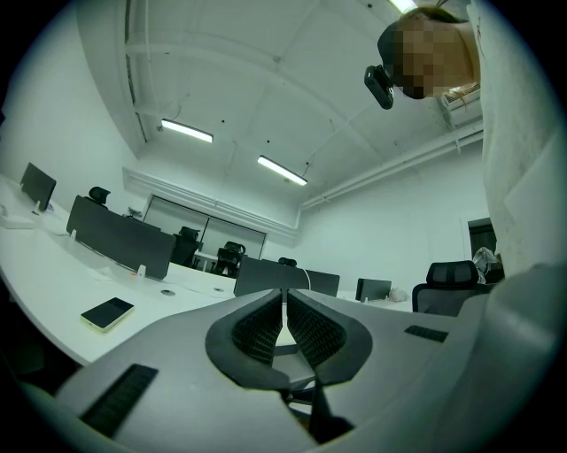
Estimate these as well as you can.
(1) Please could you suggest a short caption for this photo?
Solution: Gripper's view of a white open-plan office
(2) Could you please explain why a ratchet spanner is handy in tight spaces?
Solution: It can keep turning a nut with short back-and-forth swings, without being lifted off and refitted.
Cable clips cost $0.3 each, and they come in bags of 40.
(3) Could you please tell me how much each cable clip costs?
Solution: $0.3 each
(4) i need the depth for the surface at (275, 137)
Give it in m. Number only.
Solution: 2.59
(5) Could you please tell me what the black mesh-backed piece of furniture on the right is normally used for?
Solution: It is normally used for sitting on while working at a desk.
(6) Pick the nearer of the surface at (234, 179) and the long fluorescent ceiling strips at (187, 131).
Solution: long fluorescent ceiling strips at (187, 131)
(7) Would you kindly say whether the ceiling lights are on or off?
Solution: They are on.
